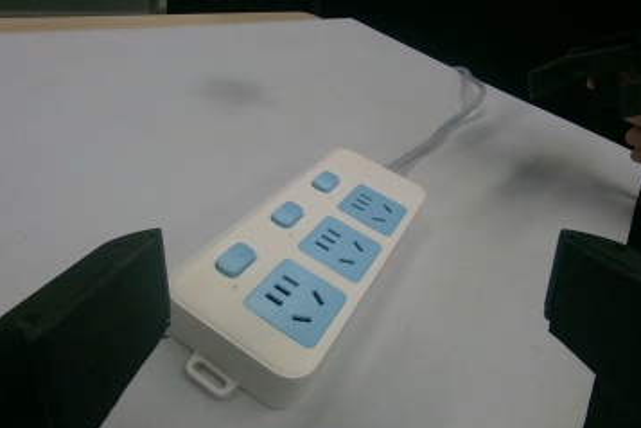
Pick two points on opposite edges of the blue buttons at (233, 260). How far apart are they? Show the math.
True size: about 1.8 cm
Edges: (222, 272), (249, 245)
Size in the image = sqrt((249 - 222)^2 + (272 - 245)^2) = 38 px
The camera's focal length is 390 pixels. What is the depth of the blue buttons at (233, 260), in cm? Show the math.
Distance from the camera = focal length * true size / size in the image = 390 * 1.8 / 38 = 18.5 cm
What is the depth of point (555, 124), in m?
0.516
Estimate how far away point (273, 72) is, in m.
0.415
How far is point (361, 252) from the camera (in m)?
0.199
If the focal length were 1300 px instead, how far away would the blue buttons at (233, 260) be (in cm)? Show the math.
Distance from the camera = focal length * true size / size in the image = 1300 * 1.8 / 38 = 61.6 cm
